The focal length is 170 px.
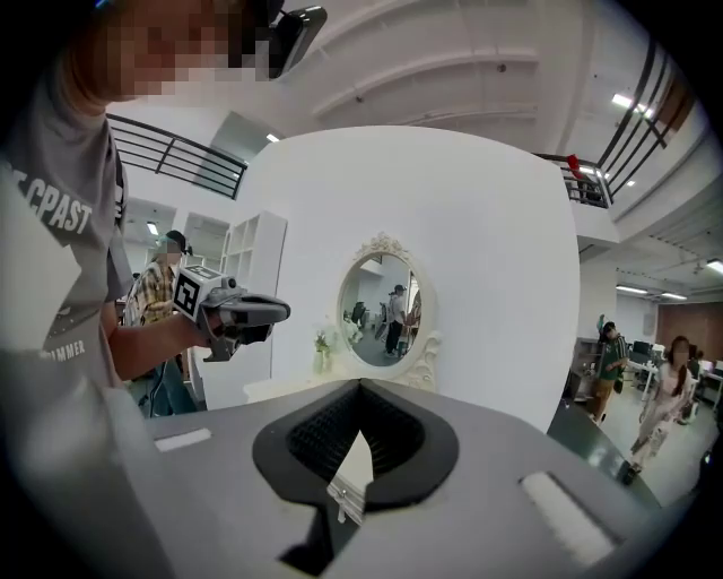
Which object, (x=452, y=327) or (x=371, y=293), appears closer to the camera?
(x=452, y=327)

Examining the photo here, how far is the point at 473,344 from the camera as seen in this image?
60.0 cm

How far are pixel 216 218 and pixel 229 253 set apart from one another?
1790 millimetres

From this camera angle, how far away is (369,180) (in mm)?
939

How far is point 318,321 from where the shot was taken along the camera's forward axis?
3.400 feet

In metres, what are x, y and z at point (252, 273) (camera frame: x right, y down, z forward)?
(-0.849, -0.138, 1.177)

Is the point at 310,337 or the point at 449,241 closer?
the point at 449,241

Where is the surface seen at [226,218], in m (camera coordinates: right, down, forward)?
(-2.532, -1.342, 2.536)

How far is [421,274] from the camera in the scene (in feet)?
2.312

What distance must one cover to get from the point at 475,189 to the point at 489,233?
9.10 inches

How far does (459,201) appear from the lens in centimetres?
67.1

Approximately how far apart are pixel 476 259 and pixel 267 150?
334.7 cm

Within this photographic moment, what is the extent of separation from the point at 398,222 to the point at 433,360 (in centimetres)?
66.6

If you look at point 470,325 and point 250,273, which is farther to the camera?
point 250,273

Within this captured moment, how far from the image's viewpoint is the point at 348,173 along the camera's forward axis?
1040 mm

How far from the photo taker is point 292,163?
1509mm

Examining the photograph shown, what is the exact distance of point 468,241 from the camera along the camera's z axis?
64.3 centimetres

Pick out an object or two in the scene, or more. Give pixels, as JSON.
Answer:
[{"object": "mirror", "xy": [383, 305]}]
